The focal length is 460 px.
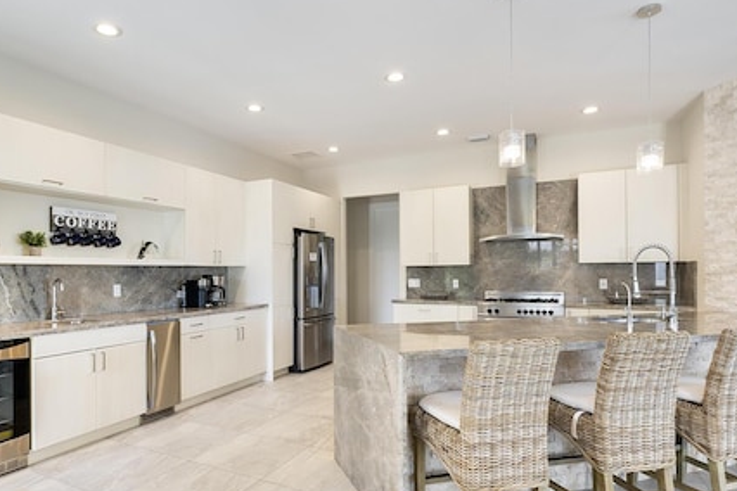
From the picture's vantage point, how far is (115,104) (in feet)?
13.3

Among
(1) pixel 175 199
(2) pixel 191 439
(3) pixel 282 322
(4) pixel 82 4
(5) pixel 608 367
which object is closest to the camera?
(5) pixel 608 367

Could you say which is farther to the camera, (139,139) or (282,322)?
(282,322)

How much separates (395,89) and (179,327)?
2.80 metres

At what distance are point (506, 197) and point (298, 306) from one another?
2.81 m

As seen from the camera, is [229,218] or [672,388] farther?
[229,218]

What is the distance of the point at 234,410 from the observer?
12.9ft

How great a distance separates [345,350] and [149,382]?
6.27 feet

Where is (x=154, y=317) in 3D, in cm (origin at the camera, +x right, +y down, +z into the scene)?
(-179, 60, 365)

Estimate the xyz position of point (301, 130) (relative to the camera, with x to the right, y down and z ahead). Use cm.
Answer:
(-77, -126, 517)

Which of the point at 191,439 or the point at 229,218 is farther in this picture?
the point at 229,218

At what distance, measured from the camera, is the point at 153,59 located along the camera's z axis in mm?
3376

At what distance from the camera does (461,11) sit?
2955 millimetres

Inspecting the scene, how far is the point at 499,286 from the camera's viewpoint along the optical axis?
585 cm

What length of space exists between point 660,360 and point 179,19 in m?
3.17

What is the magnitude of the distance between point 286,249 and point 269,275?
0.42 m

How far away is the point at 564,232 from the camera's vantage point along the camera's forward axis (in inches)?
222

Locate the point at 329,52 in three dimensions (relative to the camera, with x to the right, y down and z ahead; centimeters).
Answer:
(-30, -137, 341)

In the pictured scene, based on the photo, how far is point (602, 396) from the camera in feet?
6.60

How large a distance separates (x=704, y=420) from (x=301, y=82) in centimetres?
343

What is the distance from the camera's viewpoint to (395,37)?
3232 millimetres

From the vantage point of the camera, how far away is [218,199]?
481cm

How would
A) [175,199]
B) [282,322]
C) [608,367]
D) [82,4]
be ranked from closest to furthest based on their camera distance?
[608,367] < [82,4] < [175,199] < [282,322]
